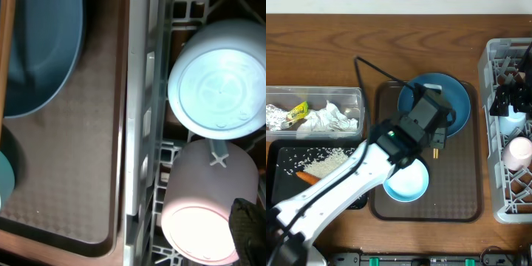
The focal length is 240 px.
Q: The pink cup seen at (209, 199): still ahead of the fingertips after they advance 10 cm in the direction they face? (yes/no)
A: No.
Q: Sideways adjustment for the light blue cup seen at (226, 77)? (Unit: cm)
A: 6.1 cm right.
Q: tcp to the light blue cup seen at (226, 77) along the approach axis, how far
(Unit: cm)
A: 5.1 cm.
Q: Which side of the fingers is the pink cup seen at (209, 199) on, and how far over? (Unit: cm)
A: 6.7 cm right.
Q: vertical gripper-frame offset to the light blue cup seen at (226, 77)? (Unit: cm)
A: 4.6 cm up.
